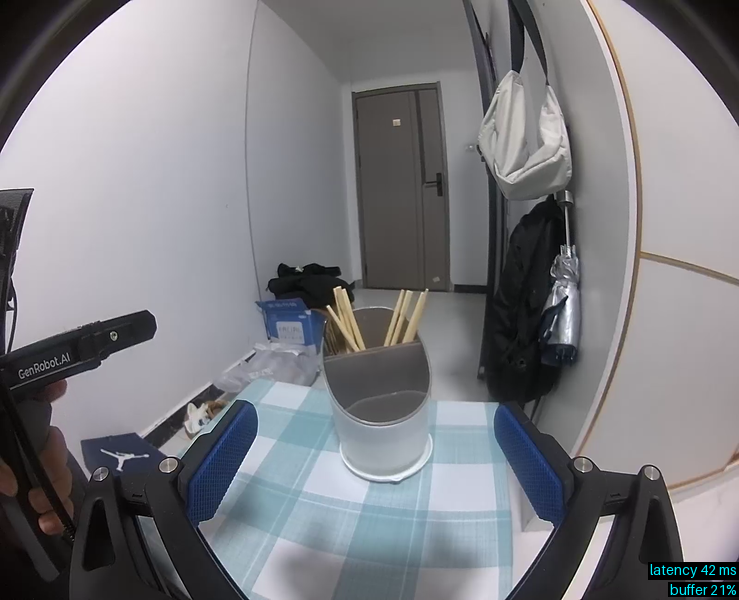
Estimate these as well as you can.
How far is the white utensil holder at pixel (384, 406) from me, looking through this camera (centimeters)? Around 27.7 centimeters.
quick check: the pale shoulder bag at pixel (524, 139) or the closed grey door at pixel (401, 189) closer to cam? The nearer one is the pale shoulder bag.
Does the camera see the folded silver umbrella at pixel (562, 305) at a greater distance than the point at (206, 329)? No
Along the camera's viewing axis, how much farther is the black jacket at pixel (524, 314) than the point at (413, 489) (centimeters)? I'd say 23.8 centimeters.
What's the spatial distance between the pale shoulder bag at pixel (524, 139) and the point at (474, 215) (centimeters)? approx 198.0 centimeters
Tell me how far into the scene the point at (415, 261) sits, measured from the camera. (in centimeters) Roughly 258.6 centimeters.
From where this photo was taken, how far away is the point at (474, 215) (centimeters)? Around 226.2 centimeters.
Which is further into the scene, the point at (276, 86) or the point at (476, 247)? I'd go with the point at (476, 247).
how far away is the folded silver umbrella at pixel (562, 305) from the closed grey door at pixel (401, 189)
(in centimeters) Somewhere around 227.1 centimeters.
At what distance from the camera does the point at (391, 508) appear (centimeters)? 26.0 centimeters or so.
